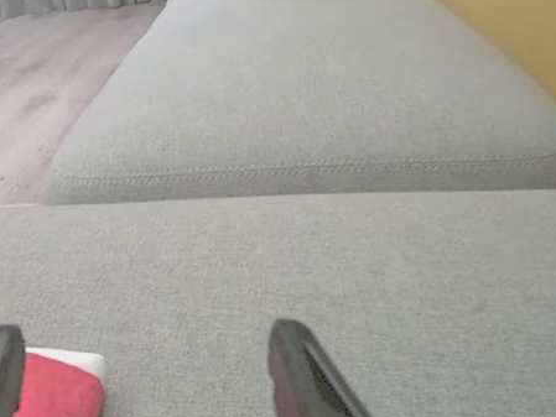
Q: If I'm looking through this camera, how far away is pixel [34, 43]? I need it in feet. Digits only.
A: 9.5
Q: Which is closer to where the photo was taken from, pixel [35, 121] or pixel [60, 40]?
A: pixel [35, 121]
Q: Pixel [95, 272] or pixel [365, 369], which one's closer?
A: pixel [365, 369]
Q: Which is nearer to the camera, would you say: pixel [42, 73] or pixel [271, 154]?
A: pixel [271, 154]
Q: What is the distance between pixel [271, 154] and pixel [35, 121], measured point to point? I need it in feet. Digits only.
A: 4.8
